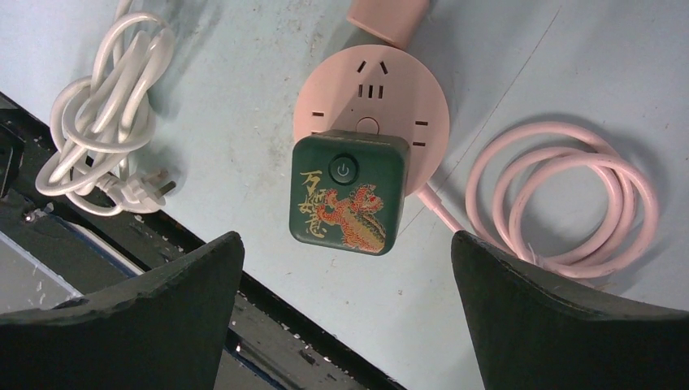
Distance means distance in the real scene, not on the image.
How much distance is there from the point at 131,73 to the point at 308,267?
0.192 metres

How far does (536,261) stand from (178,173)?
285 mm

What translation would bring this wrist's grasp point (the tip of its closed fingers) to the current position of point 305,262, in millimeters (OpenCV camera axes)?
(-34, 38, 139)

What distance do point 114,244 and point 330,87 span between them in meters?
0.268

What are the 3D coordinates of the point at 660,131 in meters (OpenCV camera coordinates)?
(0.188, -0.039, 0.208)

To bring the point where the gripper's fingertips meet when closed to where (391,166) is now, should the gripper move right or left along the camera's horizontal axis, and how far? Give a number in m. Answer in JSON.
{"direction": "right", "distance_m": 0.021}

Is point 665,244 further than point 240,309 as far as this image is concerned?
No

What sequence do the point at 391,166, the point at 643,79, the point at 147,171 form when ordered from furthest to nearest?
the point at 147,171
the point at 643,79
the point at 391,166

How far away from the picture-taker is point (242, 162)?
280 mm

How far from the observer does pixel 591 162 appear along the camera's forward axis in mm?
210

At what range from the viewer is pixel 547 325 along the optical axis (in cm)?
7.5

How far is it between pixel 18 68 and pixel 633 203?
0.497 m

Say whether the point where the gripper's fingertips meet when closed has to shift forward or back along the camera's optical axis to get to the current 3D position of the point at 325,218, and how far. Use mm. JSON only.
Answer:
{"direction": "forward", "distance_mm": 29}

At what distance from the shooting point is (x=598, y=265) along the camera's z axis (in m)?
0.220

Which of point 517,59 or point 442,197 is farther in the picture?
point 442,197

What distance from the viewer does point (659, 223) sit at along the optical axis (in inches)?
8.65

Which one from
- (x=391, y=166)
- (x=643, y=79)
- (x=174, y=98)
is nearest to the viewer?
(x=391, y=166)

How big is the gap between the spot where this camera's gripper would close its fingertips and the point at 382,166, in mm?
40

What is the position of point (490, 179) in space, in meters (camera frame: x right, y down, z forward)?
(0.097, -0.011, 0.238)

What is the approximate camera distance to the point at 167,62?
25.5 centimetres

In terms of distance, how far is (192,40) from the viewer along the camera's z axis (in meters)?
0.265

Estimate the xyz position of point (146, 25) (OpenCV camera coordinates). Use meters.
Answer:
(-0.156, -0.132, 0.268)

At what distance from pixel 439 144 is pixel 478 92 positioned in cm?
4.9

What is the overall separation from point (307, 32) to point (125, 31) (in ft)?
0.497

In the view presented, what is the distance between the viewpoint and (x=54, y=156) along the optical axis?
0.275m

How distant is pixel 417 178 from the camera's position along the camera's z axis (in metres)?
0.221

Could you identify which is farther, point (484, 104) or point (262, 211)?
point (262, 211)
